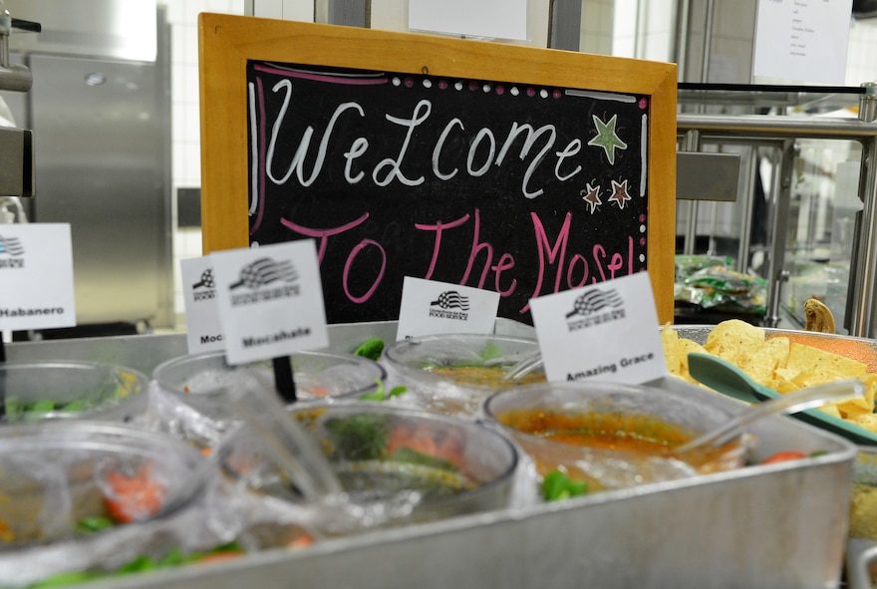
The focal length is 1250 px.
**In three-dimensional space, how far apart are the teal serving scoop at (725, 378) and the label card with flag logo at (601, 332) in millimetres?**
124 mm

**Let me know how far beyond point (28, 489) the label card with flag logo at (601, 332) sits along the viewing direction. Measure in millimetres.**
173 mm

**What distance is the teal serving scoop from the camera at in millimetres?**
866 mm

